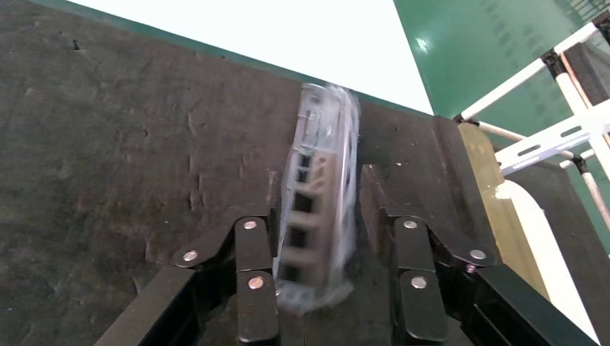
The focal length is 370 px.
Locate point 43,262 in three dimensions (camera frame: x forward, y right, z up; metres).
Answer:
(0.131, -0.095, -0.032)

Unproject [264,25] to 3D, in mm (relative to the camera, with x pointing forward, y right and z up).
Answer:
(376, -41, 151)

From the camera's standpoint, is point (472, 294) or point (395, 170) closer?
point (472, 294)

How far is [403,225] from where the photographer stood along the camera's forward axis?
0.117 meters

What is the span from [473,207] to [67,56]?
25.9 centimetres

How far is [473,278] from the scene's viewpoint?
101mm

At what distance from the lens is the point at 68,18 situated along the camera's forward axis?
0.182m

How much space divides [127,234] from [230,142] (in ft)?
0.228

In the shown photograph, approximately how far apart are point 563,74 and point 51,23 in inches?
37.20

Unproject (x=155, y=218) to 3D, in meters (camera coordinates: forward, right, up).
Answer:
(0.158, -0.065, -0.020)

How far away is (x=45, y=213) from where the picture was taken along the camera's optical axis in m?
0.139

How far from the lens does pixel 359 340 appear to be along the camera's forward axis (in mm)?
178

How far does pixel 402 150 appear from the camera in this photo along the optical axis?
0.828 ft

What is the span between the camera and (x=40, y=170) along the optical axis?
145 mm

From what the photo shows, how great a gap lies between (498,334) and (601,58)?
37.98 inches

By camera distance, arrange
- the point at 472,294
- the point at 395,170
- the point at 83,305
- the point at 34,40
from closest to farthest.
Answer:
the point at 472,294
the point at 83,305
the point at 34,40
the point at 395,170

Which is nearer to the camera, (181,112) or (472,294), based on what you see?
(472,294)

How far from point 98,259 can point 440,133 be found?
9.42 inches

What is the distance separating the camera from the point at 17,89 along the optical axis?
0.507ft

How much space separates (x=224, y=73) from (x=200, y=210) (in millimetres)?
88

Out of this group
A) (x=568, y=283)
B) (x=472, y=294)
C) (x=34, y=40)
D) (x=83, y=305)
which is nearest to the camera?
(x=472, y=294)

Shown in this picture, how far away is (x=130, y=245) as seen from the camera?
0.148 metres

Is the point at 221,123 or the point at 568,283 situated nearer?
the point at 221,123
